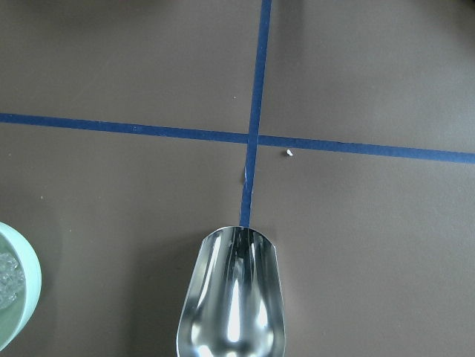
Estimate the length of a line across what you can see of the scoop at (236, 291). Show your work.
Actual size ≈ 8.8 cm
Edges: (187, 291), (280, 291)
Size in pixels = 280 - 187 = 93 px
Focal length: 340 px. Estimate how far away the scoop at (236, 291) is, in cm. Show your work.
Distance from the camera = focal length × actual size / size in pixels = 340 × 8.8 / 93 = 32.2 cm
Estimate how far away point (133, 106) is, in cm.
36.0
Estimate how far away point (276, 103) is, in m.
0.351
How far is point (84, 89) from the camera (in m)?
0.364
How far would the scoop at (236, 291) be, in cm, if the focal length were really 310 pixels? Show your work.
Distance from the camera = focal length × actual size / size in pixels = 310 × 8.8 / 93 = 29.3 cm
